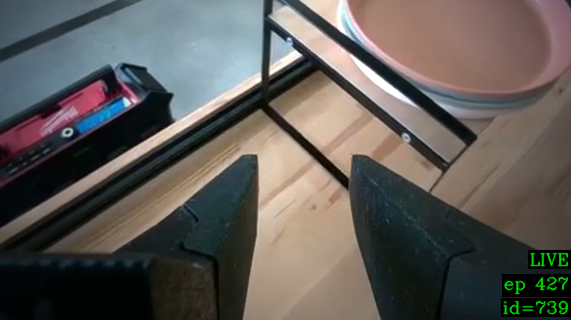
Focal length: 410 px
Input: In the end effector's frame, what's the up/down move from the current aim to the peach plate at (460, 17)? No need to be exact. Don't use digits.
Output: three millimetres up
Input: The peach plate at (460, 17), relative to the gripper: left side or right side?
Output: right
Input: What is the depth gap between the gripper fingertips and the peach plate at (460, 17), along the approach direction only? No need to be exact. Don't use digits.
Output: two hundred sixty-six millimetres
